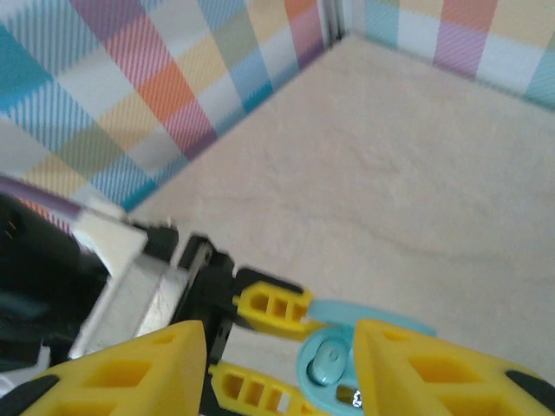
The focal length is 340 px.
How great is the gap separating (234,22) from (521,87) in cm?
52.0

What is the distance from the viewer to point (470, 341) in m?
0.413

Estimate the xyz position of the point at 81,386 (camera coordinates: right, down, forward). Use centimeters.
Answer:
(-3.4, 3.2, 6.0)

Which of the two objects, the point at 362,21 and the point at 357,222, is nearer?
the point at 357,222

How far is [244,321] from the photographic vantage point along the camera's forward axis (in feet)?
0.645

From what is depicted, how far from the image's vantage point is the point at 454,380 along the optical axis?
6.9 cm

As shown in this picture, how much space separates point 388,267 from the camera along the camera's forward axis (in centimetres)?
48.4

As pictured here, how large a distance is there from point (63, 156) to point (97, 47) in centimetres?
19.0

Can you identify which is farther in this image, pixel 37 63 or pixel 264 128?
pixel 264 128

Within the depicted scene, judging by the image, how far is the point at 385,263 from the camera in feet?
1.600

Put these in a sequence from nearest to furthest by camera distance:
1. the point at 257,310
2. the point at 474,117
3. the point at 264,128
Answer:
the point at 257,310 → the point at 474,117 → the point at 264,128

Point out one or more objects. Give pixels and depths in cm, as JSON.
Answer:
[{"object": "desk", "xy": [416, 156], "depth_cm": 56.4}]

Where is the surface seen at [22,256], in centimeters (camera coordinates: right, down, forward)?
(-12.0, 2.2, 16.1)

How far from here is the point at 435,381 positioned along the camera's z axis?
0.072 metres

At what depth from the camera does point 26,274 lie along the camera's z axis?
16.4cm

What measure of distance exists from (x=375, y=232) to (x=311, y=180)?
0.145 m

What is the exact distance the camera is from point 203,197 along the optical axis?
2.097 feet

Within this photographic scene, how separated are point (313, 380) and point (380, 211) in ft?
1.319
